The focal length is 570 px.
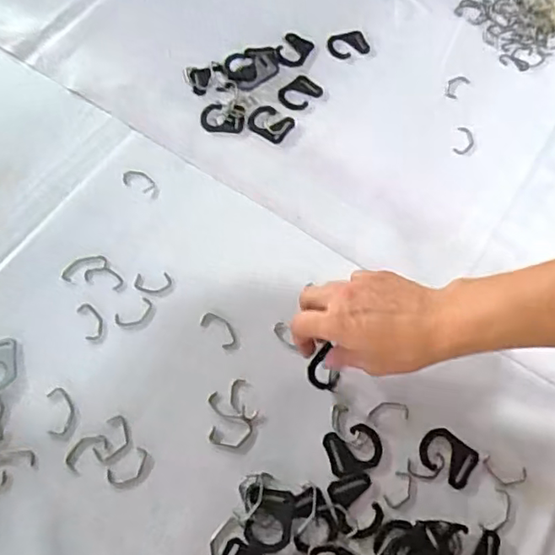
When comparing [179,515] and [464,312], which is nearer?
[464,312]

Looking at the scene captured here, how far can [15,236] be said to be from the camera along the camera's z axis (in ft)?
1.702

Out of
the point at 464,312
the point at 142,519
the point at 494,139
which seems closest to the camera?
the point at 464,312

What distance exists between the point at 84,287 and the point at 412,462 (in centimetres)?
31.2

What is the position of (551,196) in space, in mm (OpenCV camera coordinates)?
(266, -78, 557)

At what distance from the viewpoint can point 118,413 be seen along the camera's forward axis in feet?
1.489

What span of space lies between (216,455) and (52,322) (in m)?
0.179

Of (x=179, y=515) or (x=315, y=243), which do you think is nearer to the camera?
(x=179, y=515)

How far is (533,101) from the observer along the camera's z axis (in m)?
0.612

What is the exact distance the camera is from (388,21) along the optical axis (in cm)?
65.3

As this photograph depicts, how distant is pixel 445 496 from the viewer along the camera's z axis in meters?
0.441

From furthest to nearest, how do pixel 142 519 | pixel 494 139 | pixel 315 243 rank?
pixel 494 139 → pixel 315 243 → pixel 142 519

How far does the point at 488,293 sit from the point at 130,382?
0.284 meters

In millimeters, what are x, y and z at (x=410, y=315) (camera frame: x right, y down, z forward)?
(87, 25, 375)

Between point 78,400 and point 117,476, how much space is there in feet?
0.225

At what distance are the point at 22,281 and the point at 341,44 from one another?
416 millimetres

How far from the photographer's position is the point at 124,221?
1.751ft

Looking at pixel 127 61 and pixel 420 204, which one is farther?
pixel 127 61

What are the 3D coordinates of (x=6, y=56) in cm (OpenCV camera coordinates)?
(-28.7, -23.3, 60.6)

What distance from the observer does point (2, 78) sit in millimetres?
592

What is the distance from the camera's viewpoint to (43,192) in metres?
0.541

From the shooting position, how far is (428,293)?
38.0cm

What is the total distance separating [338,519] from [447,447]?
10.5 centimetres
